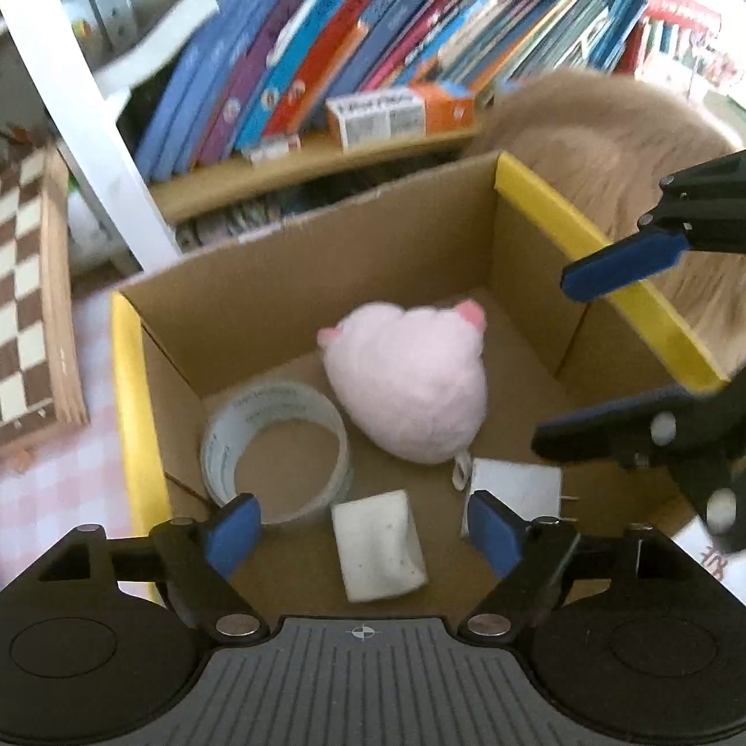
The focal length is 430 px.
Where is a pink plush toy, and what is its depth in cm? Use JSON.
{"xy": [410, 385], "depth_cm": 19.9}
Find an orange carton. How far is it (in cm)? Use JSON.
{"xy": [399, 112], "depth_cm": 34.9}
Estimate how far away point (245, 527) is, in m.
0.122
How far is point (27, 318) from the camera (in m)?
0.255
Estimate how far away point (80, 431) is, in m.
0.291
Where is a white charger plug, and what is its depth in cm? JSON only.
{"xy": [516, 485], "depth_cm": 21.7}
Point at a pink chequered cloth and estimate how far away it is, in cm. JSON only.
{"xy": [54, 482], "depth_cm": 27.2}
